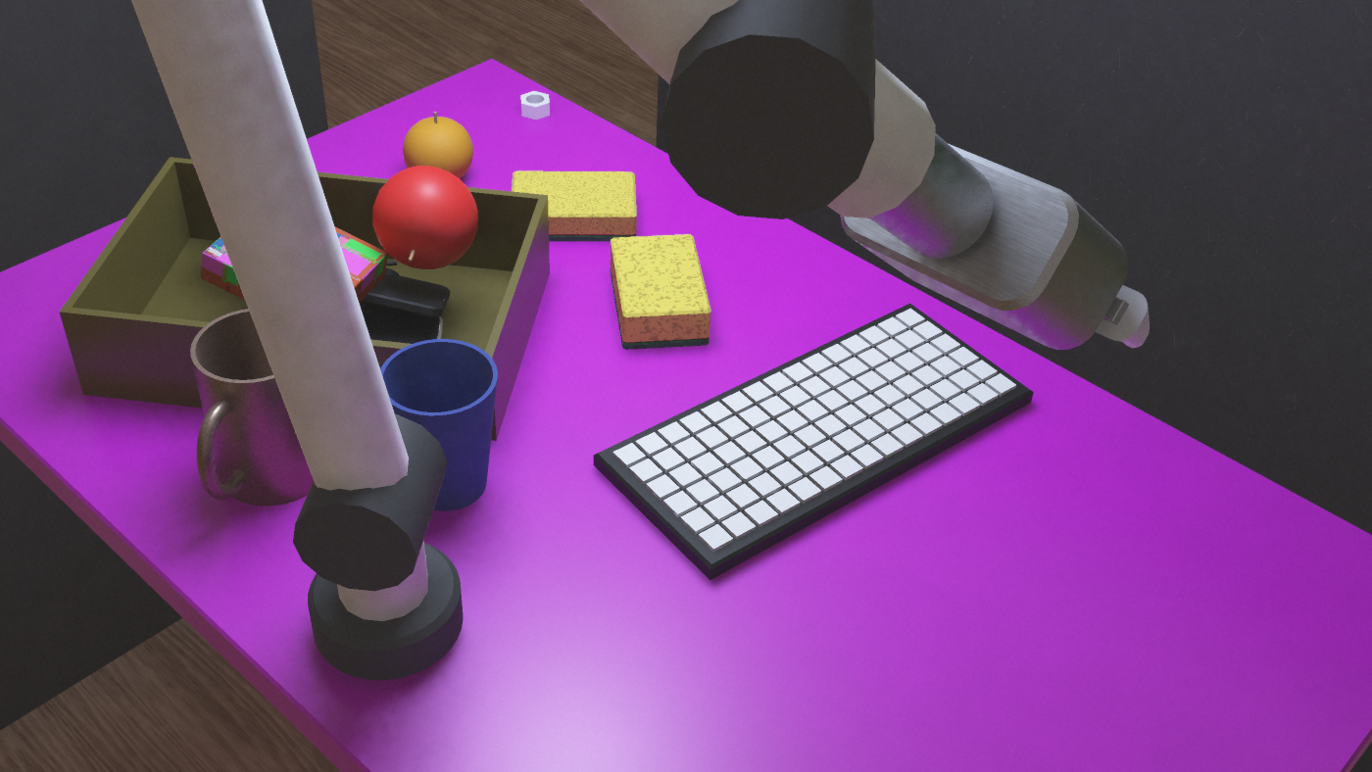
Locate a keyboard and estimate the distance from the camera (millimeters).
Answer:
(808, 437), 1051 millimeters

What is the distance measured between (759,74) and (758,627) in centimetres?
52.5

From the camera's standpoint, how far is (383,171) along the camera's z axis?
131.5cm

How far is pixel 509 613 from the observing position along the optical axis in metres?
0.94

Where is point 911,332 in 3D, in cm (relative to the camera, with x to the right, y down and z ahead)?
(17.1, -4.0, 114.5)

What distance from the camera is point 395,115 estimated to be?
138.8cm

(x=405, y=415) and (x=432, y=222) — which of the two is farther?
(x=432, y=222)

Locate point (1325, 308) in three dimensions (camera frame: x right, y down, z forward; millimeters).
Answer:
(530, -65, 1253)

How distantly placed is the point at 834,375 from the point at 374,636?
397 millimetres

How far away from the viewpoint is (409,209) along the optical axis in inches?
42.13

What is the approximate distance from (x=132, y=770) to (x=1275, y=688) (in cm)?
139.4

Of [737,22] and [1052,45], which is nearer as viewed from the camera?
[737,22]

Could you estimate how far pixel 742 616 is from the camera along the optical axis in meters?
0.95

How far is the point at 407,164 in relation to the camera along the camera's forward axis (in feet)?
4.21

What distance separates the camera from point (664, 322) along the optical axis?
44.48 inches

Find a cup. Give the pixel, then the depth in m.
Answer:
[448, 388], 1.011 m

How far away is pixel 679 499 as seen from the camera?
3.281 ft

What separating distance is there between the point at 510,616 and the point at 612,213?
0.41 metres
